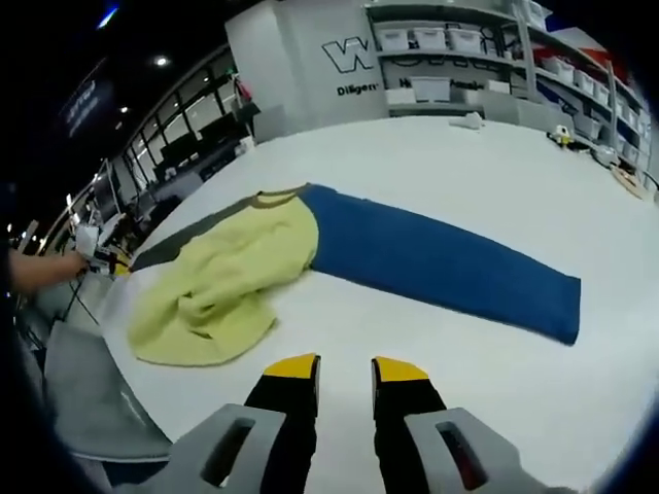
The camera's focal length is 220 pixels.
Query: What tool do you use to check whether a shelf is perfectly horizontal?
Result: A spirit level
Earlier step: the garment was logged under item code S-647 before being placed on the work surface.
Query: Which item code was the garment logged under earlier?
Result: The garment was logged under item code S-647.
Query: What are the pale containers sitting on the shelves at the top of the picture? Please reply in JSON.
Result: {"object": "storage bins", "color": "white"}
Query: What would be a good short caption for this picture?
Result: Gripper facing a rumpled colour-block shirt
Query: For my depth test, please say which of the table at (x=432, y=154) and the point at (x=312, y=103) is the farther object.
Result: point at (x=312, y=103)
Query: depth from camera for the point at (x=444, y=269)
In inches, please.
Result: 8.0
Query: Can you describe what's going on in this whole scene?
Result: A long-sleeved shirt with a yellow-green body, a blue sleeve and a dark grey sleeve lies partly bunched up on a big white table. Two gripper jaws with yellow tips reach in from the bottom, and someone's arm is visible at the left edge. Behind the table are shelves holding white bins and a row of windows.
